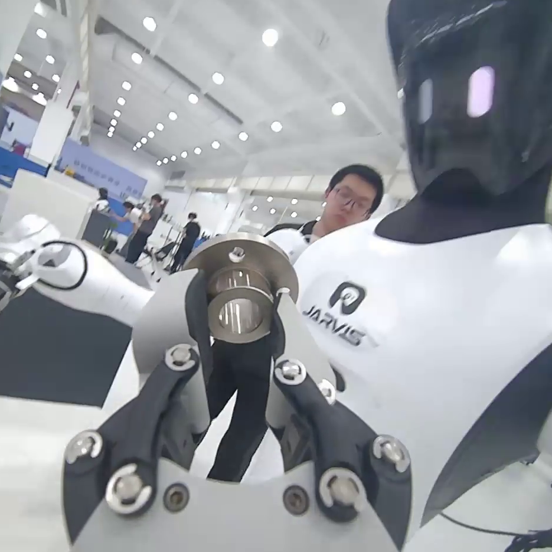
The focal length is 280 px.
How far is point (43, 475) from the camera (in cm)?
47.7
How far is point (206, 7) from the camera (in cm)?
415.6
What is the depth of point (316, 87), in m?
4.922
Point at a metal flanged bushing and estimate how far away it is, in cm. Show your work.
Position in the image: (246, 270)
Edges: (225, 234), (265, 335)
Apparent span = sqrt((265 - 225)^2 + (335 - 234)^2) = 109 px
True span: about 5.1 cm
Depth = focal length * true span / apparent span = 280 * 5.1 / 109 = 13.1 cm
